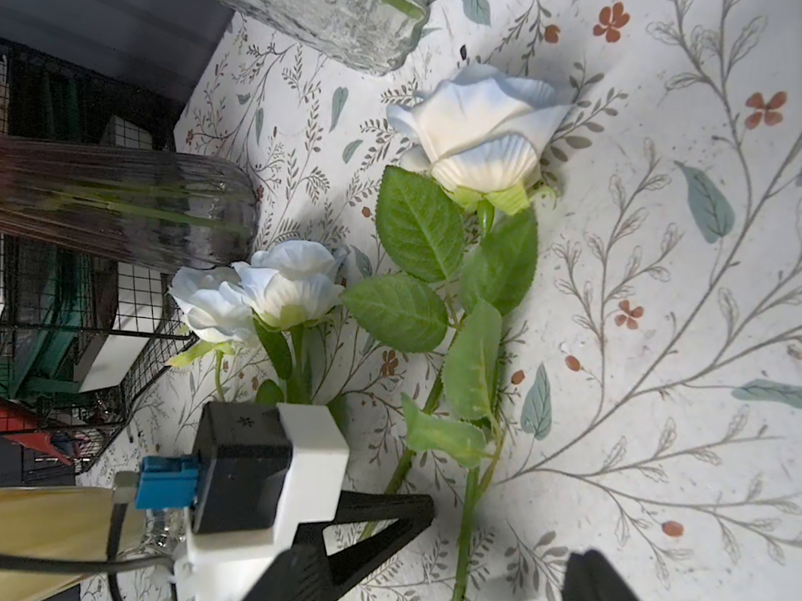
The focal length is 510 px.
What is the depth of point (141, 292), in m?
0.485
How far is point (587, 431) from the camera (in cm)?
22.5
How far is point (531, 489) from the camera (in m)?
0.242
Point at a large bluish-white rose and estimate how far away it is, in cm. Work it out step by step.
Location: (483, 124)
Endpoints: (417, 104), (539, 160)
Size in the image = √((539 − 417)² + (160 − 104)²) = 134 px
Actual size ≈ 5.8 cm
Depth = focal length × actual size / size in the image = 510 × 5.8 / 134 = 22.1 cm
